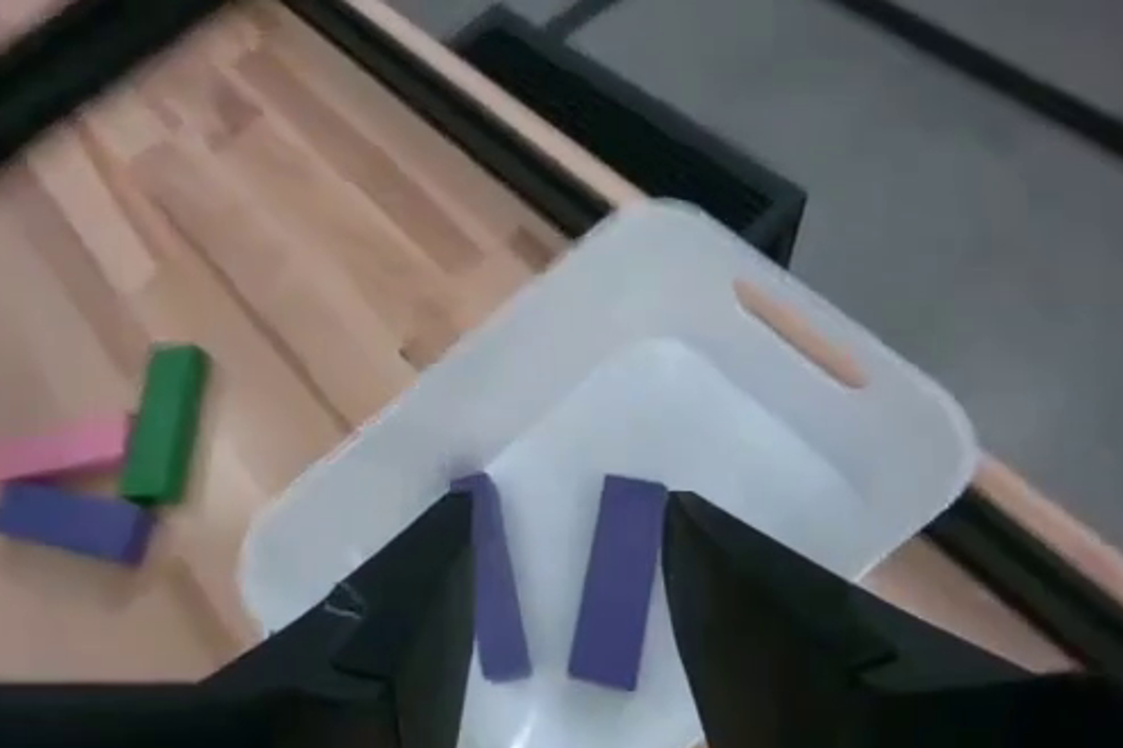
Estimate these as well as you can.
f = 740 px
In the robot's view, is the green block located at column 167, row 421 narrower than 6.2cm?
Yes
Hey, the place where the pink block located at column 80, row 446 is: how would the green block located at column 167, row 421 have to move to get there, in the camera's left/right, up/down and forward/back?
Left by 4.1cm, then down by 1.2cm, then forward by 0.2cm
